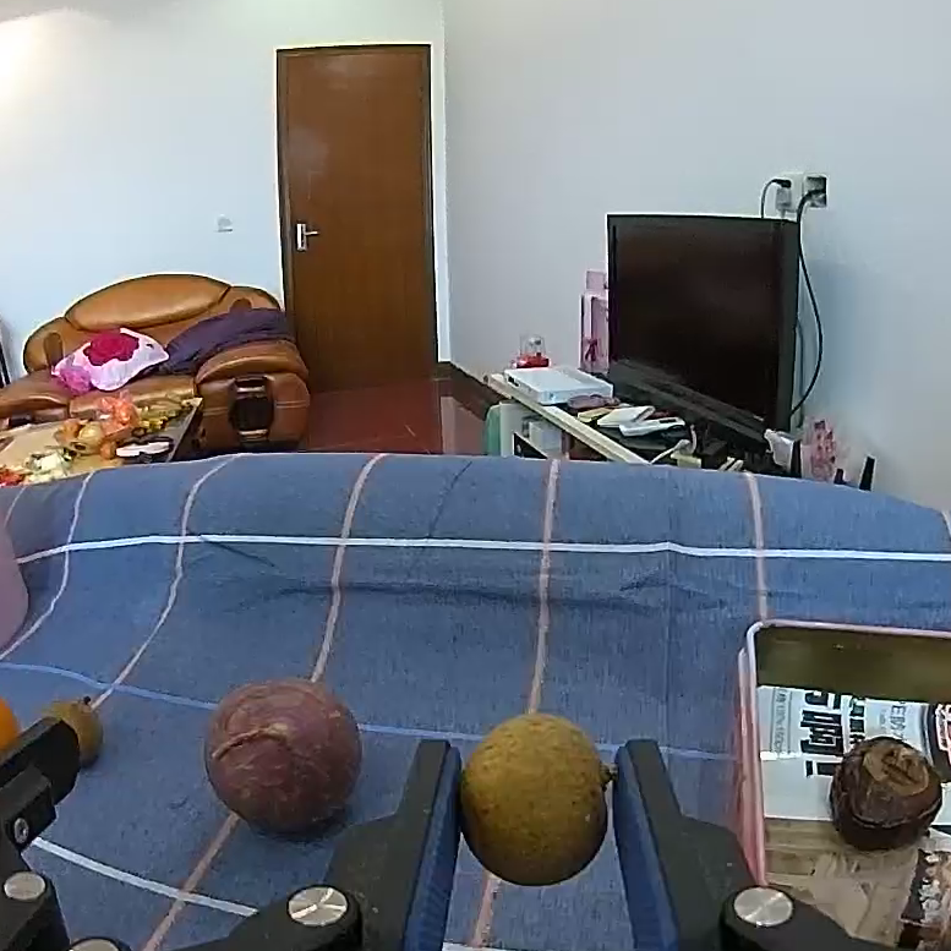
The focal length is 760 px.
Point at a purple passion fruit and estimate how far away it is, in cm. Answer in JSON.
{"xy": [284, 757], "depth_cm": 20.4}
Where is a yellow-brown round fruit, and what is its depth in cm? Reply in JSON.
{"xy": [535, 803], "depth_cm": 10.9}
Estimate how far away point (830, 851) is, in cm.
21.1
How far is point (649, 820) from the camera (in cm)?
9.5
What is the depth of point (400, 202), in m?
3.915
